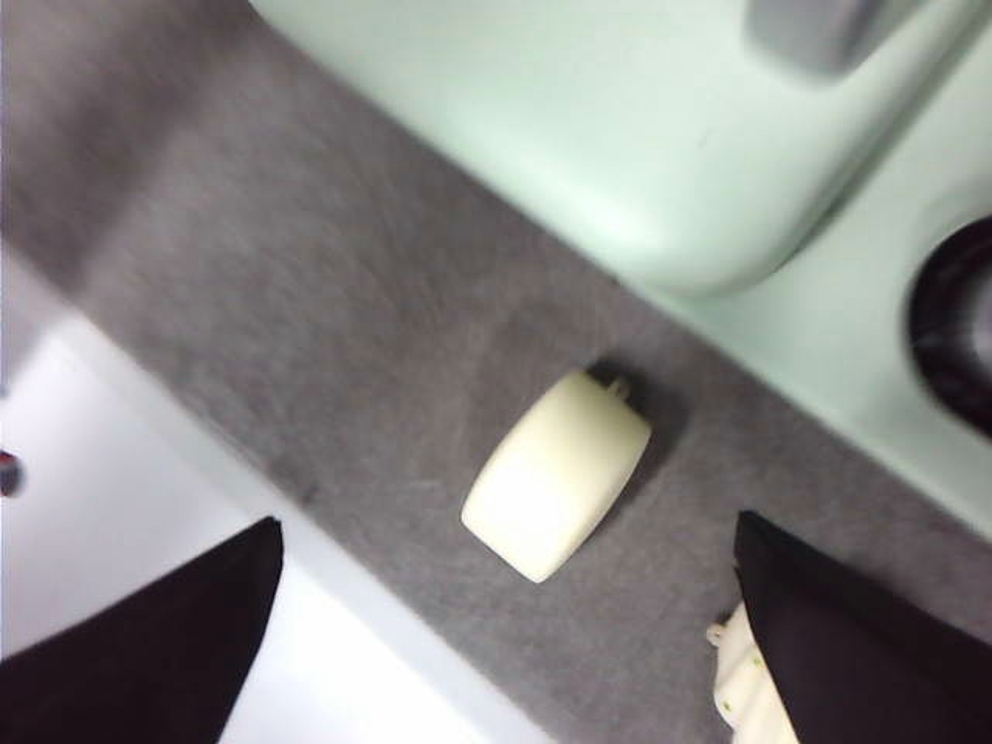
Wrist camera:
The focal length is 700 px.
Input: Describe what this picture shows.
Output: A smooth cream-white oblong object lies on a grey surface between a pale green object and a white one, with two dark gripper fingers at the lower edges and another cream-coloured item partly hidden behind the right one.
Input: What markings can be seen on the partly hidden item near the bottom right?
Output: It has a few small green specks on its surface.
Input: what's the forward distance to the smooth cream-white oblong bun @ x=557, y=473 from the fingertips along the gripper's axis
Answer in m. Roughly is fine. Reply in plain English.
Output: Counting only the direction the gripper points, the smooth cream-white oblong bun @ x=557, y=473 is ahead of the jaw tips by 0.07 meters.
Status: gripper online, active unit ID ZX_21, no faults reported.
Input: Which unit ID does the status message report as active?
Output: The active unit ID is ZX_21.
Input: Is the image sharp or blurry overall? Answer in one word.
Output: Blurry
